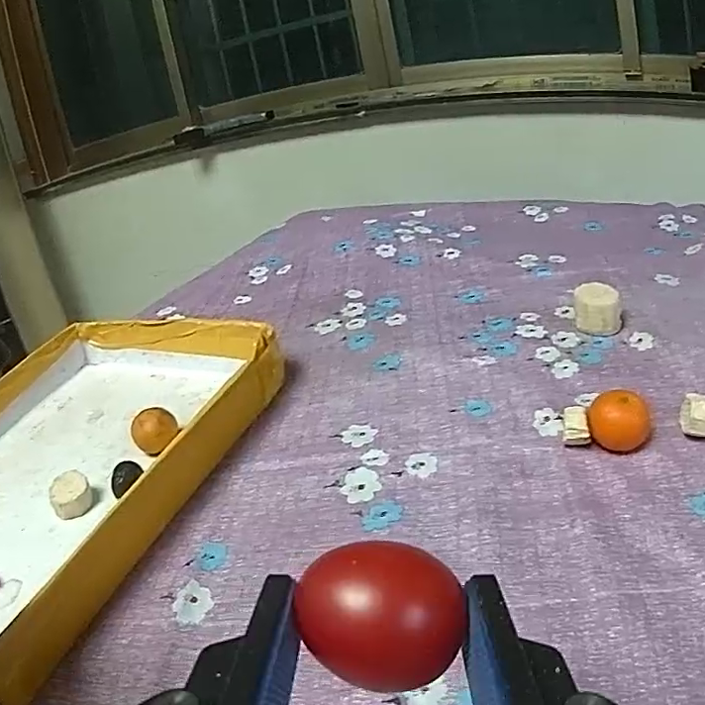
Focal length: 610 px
If the robot picked up the red tomato at (380, 612), it would carry it to the orange at (617, 420) by moving it to the right in the frame.
To place the beige cylinder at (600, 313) at the red tomato at (380, 612), the robot would have to move it horizontally to the left in the image.
the orange at (617, 420) is the destination; in depth from the camera, the red tomato at (380, 612) goes farther
